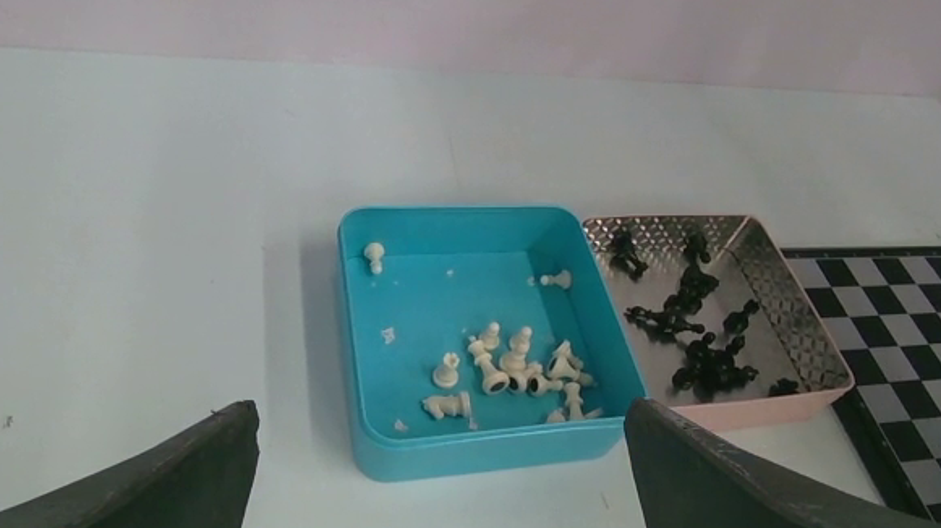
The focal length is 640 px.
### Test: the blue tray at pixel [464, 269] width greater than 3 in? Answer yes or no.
Yes.

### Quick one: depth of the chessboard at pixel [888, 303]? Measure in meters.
0.552 m.

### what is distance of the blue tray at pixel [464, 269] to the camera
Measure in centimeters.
50.8 cm.

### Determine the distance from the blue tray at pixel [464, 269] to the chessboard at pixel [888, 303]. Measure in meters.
0.378 m.

